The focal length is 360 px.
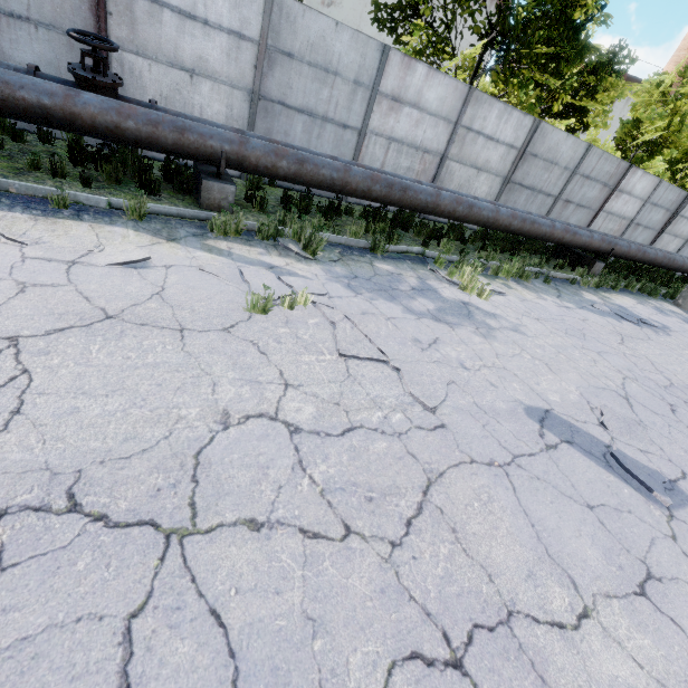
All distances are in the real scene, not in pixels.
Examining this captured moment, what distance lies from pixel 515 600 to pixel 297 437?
5.56ft

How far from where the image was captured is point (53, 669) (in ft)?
4.57

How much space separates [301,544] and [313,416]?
1035 mm

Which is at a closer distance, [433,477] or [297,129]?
[433,477]

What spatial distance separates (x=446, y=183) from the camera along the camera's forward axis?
1146 cm

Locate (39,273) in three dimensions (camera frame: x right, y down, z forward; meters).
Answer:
(-2.94, -0.68, 3.41)

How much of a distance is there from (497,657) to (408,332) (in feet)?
10.9

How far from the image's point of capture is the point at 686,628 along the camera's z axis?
7.75 ft

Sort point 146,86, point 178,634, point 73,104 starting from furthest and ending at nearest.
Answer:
point 146,86
point 73,104
point 178,634

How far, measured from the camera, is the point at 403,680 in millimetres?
1696

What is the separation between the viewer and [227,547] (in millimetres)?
1933

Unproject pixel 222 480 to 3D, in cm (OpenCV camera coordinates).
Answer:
(-76, 86, 224)

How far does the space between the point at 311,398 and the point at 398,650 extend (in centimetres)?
177

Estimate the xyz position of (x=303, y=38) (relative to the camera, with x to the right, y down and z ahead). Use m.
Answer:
(-0.91, -6.77, 7.83)

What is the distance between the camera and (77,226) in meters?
4.42

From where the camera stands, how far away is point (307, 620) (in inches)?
69.9

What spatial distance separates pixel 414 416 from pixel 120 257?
3650mm

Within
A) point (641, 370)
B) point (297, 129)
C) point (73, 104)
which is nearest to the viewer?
point (73, 104)

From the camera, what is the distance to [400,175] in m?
8.61

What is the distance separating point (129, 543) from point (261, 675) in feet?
2.90

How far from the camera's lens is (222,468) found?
2.31 m

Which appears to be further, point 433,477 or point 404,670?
point 433,477

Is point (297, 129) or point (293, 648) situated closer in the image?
point (293, 648)
